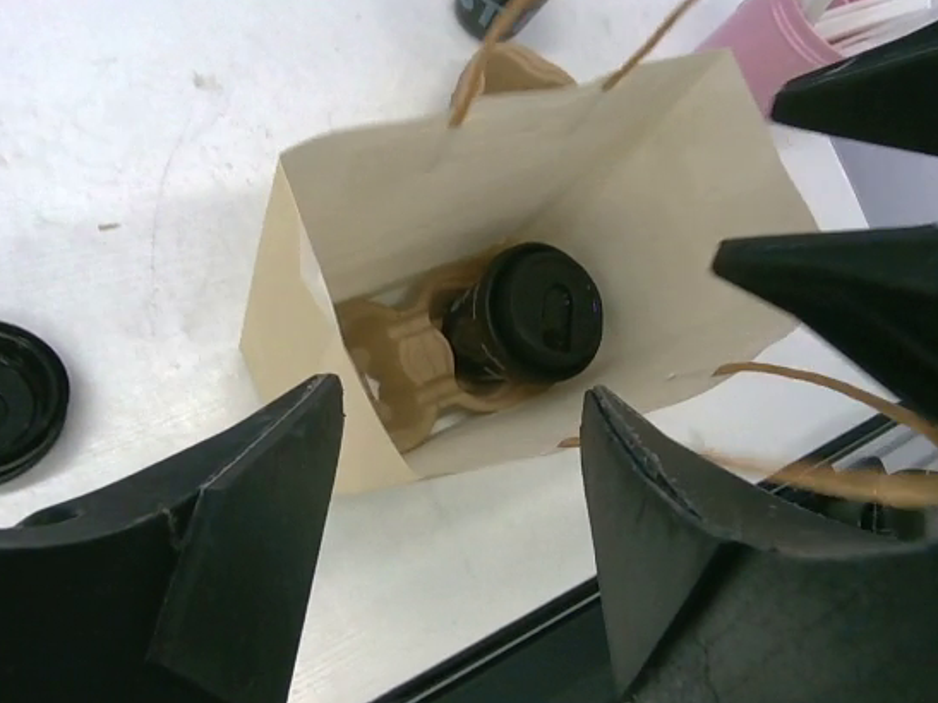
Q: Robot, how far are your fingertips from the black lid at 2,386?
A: Approx. 34.4 cm
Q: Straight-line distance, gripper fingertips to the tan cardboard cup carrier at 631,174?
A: Approx. 25.2 cm
